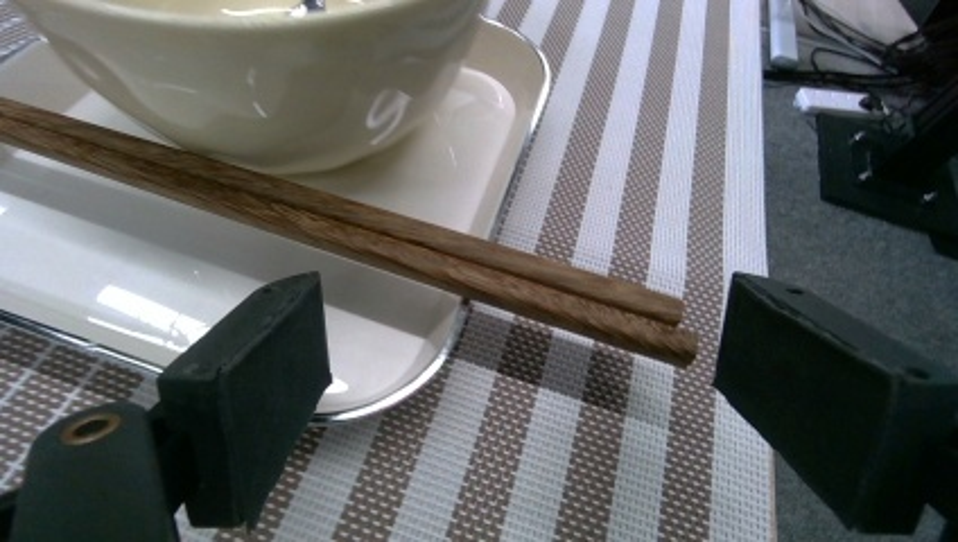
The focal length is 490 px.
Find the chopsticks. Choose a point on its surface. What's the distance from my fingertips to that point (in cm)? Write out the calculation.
Where the fingertips would meet: at (516, 298), depth ≈ 11.2 cm
Chopsticks: at (371, 233), depth ≈ 11.6 cm
Ahead = object depth − fingertip depth = 11.6 − 11.2 = 0.4 cm
Right of the fingertips ≈ -3.4 cm
Down from the fingertips ≈ -1.5 cm
Total distance = √(ahead² + right² + down²) = √(0.4² + (-3.4)² + (-1.5)²) = 3.7 cm
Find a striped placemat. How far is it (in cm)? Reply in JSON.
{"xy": [631, 170], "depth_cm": 16.9}
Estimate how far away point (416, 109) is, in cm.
12.7
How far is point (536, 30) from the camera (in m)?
0.21
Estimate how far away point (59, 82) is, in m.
0.15
